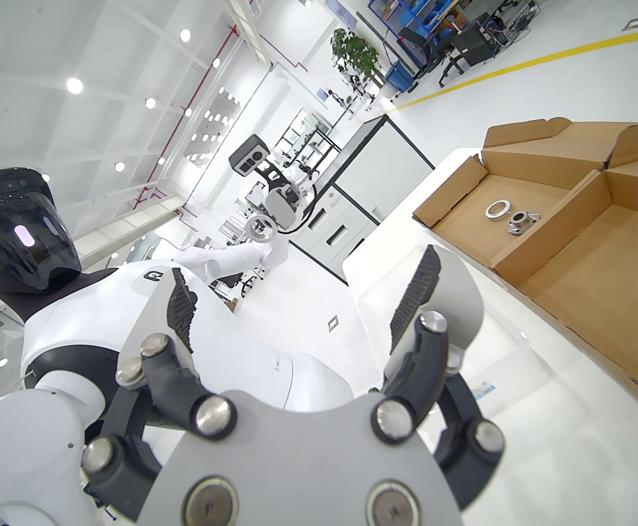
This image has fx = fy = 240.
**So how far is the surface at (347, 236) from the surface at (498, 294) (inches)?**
About 32.2 in.

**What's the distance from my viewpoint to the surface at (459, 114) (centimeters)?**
About 247.8 cm.

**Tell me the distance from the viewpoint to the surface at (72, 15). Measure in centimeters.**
About 242.9 cm.

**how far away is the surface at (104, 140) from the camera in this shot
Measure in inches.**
About 162.5 in.

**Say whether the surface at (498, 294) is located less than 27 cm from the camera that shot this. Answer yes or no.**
No.

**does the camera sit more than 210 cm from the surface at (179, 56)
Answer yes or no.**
Yes.

